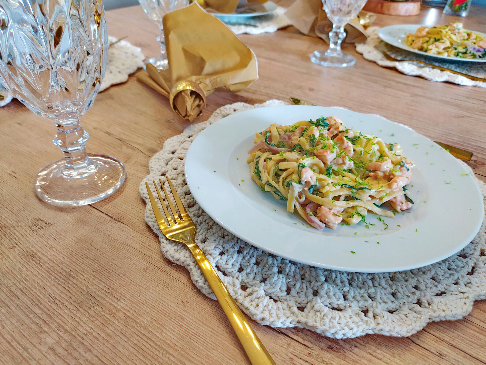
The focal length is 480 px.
Question: what depth is the pasta dish located at (330, 171) at
a: 73 centimeters
b: 42 centimeters
c: 24 centimeters
Answer: b

Question: Looking at this photo, what's the depth of the gold napkin ring located at (186, 87)?
a: 139 centimeters
b: 54 centimeters
c: 86 centimeters
Answer: b

Question: Could you figure out which of the glass foot located at (80, 181) and the gold cloth napkin located at (199, 61) is farther away?
a: the gold cloth napkin
b: the glass foot
Answer: a

Question: Between pixel (69, 137) and pixel (183, 101), what's closest to the camera?
a: pixel (183, 101)
b: pixel (69, 137)
Answer: b

Question: How far away does pixel (203, 286) sit from the point where this was shot?
a: 25 centimeters
b: 36 centimeters
c: 12 centimeters
d: 17 centimeters
Answer: b

Question: Along the viewing direction, how far away is pixel (300, 150)?
a: 72 centimeters
b: 27 centimeters
c: 116 centimeters
d: 44 centimeters
Answer: d

Question: What's the 3D distance the gold cloth napkin located at (199, 61) to the pasta dish located at (330, 171)?
a: 49 centimeters
b: 26 centimeters
Answer: b

